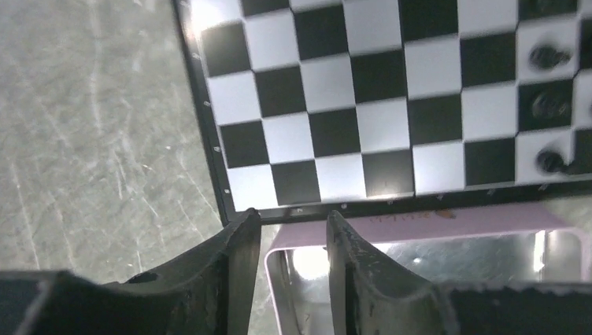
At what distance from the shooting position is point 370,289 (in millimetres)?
63

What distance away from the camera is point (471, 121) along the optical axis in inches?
8.17

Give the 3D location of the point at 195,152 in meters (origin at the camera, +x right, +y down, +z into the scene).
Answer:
(-0.077, -0.012, 0.264)

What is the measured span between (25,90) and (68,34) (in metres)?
0.062

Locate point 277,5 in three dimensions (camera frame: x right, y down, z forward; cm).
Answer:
(-1.1, -9.9, 21.1)

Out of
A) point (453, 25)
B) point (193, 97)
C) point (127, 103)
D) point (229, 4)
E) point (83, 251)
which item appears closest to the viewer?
point (453, 25)

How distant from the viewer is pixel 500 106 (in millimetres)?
202

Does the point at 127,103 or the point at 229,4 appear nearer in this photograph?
the point at 229,4

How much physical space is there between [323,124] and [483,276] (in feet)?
0.545

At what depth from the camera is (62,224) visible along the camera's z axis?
1.005ft

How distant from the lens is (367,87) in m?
0.214

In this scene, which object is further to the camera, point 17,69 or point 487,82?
point 17,69

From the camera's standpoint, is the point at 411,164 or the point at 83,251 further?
the point at 83,251

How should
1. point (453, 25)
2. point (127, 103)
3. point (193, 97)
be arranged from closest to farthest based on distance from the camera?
point (453, 25) → point (193, 97) → point (127, 103)

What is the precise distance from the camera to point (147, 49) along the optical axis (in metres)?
0.250

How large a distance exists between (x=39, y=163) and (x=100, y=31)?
12.8cm

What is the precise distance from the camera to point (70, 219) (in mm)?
303

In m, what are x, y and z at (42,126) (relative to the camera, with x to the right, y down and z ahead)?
(-0.207, -0.034, 0.283)

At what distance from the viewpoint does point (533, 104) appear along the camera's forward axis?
19.7 centimetres

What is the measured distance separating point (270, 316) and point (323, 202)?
0.126m

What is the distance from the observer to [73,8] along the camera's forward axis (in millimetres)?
252

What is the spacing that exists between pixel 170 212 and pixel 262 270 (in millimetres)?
90

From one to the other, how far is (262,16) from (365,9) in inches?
2.50
